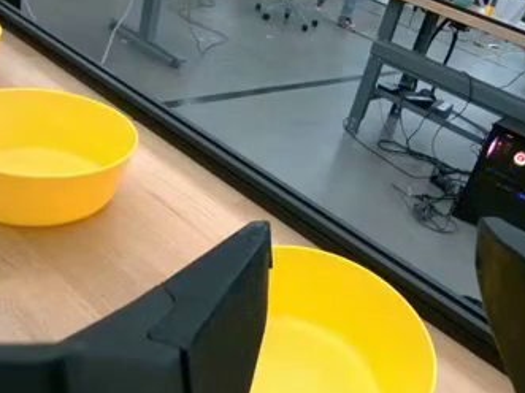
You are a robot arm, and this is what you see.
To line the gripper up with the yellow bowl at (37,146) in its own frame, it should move 222 millimetres left and 72 millimetres down.
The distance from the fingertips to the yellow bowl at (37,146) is 349 millimetres.
